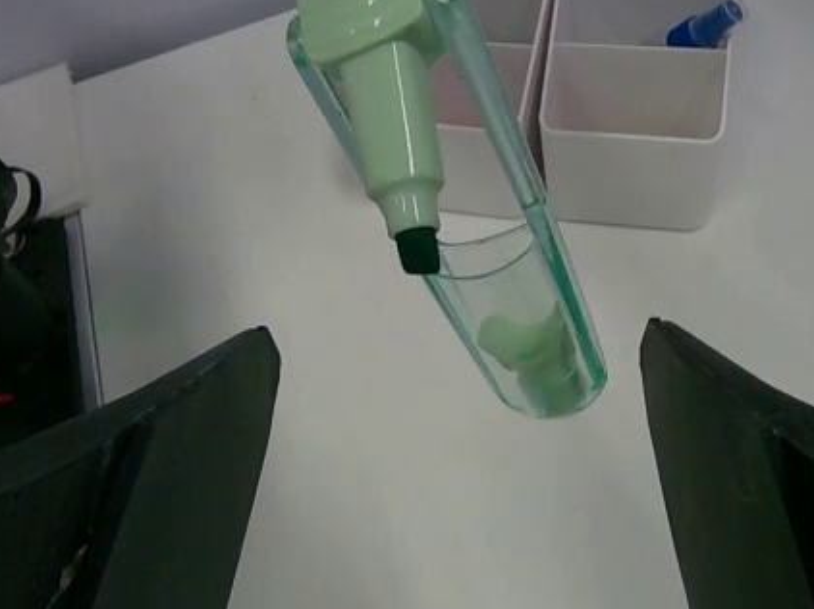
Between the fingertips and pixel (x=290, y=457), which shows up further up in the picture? The fingertips.
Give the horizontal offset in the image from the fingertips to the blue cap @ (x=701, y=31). Right 0.118 metres.
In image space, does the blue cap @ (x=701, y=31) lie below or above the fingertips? Above.
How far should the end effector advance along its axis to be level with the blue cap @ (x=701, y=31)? 0.253 metres.
